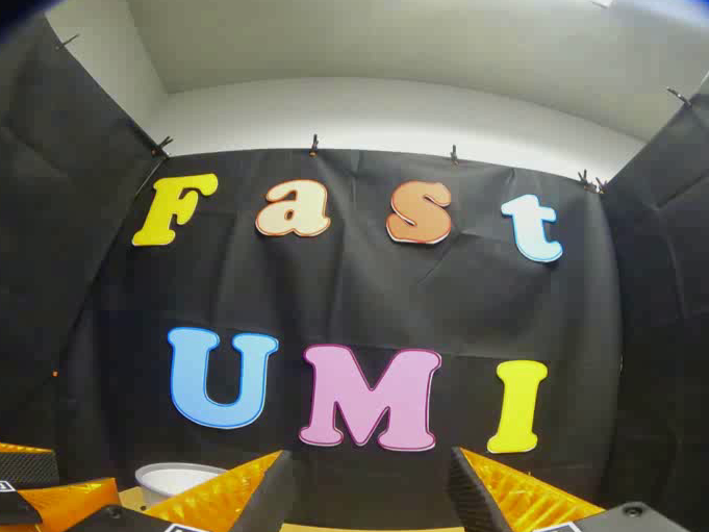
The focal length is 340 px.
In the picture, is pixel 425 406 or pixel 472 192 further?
pixel 472 192

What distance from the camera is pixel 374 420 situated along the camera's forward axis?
2.385ft

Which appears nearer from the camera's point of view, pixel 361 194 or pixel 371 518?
pixel 371 518

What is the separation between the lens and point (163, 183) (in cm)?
103.8

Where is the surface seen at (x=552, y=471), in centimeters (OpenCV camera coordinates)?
(56.6, 64.0, 65.3)

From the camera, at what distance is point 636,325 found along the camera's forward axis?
753mm

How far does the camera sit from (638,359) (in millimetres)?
700

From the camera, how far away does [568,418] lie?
0.718 m

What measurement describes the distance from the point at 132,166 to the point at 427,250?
1099 millimetres

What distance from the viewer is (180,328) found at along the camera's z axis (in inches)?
32.60

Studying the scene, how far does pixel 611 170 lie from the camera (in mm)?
1449

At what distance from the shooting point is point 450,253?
91.9 centimetres

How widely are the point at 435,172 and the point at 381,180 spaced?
0.187 m

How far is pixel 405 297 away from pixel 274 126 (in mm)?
1193

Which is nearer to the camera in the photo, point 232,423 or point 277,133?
point 232,423

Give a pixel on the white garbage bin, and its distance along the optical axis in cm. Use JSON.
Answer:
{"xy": [174, 479], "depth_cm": 42.1}

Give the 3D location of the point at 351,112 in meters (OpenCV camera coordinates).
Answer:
(-0.024, -0.876, 1.520)

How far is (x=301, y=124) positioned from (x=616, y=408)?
6.009 feet
